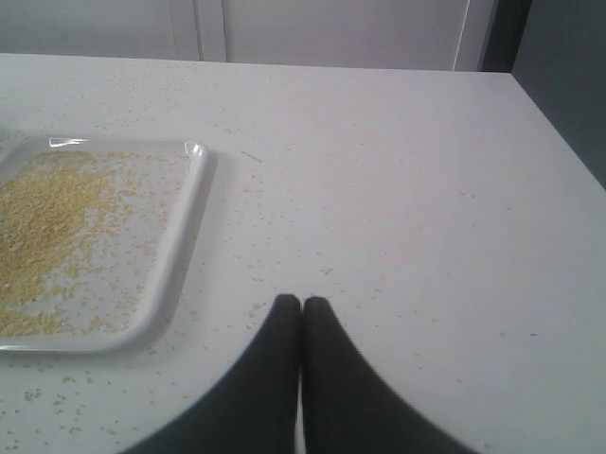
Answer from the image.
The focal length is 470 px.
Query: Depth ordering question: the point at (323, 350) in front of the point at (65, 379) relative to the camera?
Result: Yes
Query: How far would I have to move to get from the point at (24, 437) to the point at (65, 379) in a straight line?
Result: 36 millimeters
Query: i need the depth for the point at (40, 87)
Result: 624 millimeters
